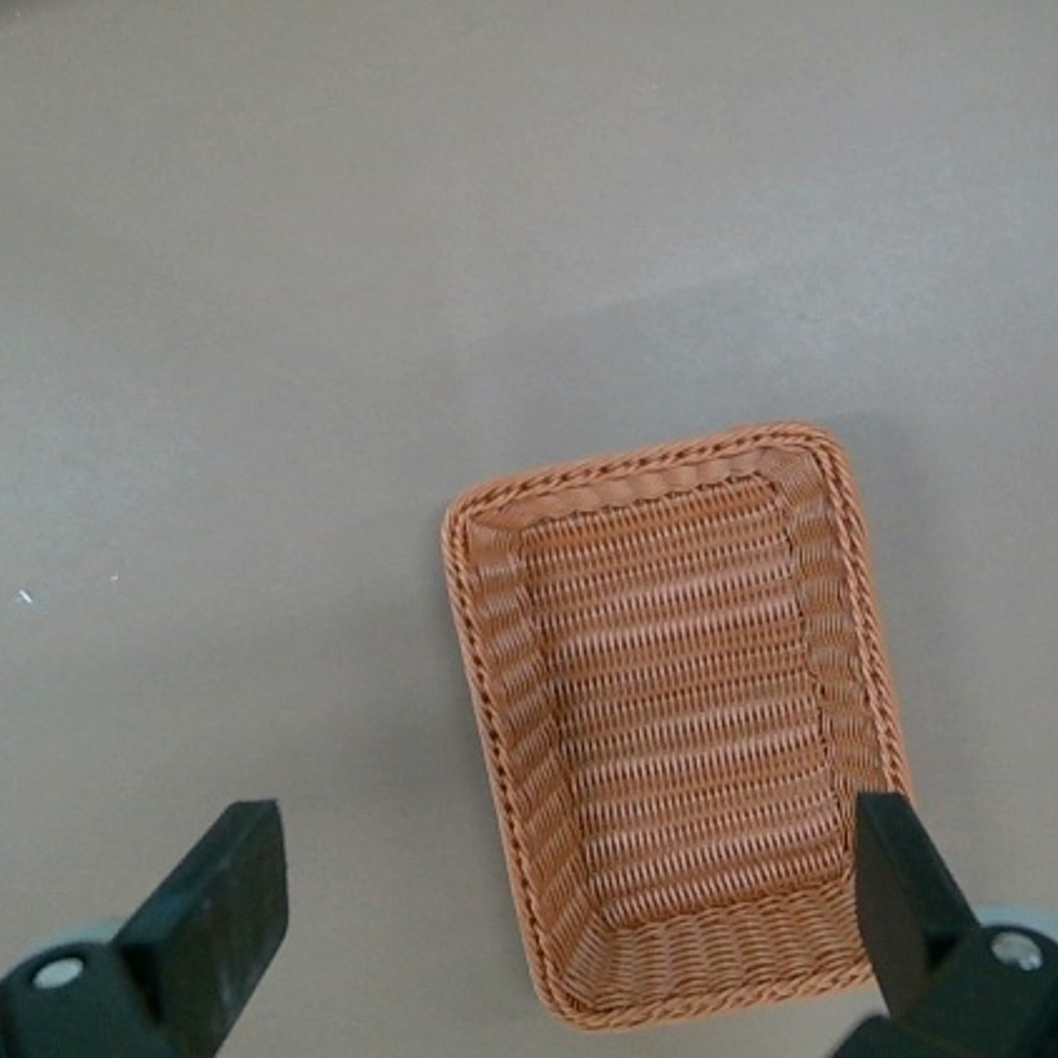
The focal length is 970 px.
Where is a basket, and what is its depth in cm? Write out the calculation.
Pixel: (665, 605)
Opposite edges: (635, 453), (746, 1006)
Size in the image = √((746 − 635)² + (1006 − 453)²) = 564 px
Actual size ≈ 33.8 cm
Depth = focal length × actual size ÷ size in the image = 970 × 33.8 ÷ 564 = 58.1 cm
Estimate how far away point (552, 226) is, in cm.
62.2
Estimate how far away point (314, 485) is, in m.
0.636
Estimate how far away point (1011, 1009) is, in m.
0.094
